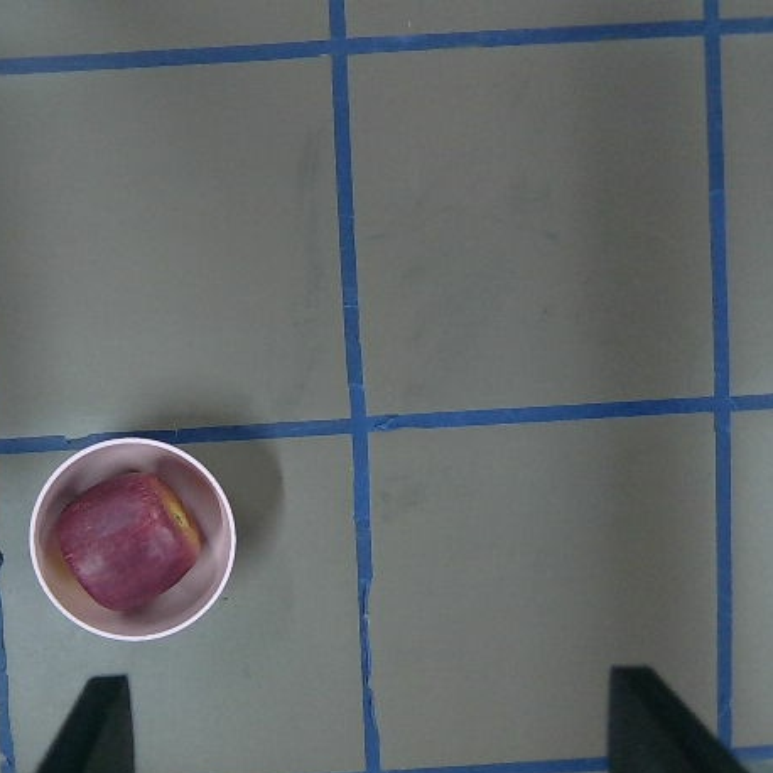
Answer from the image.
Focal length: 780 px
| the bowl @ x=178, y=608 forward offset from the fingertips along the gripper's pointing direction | 12 inches |
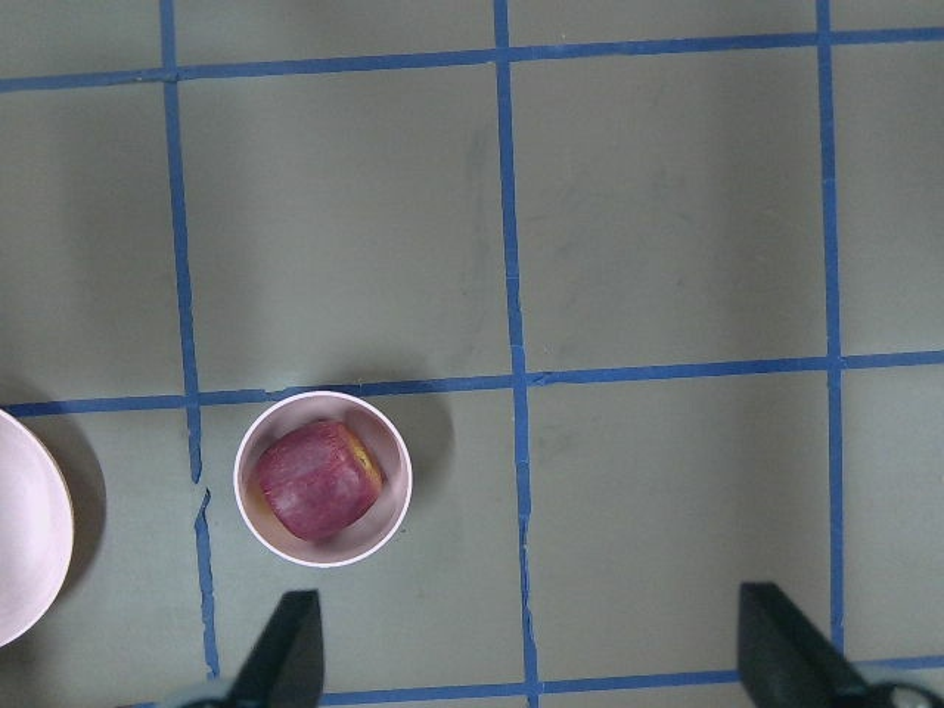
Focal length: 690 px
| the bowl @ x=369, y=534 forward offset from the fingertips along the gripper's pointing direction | 12 inches |
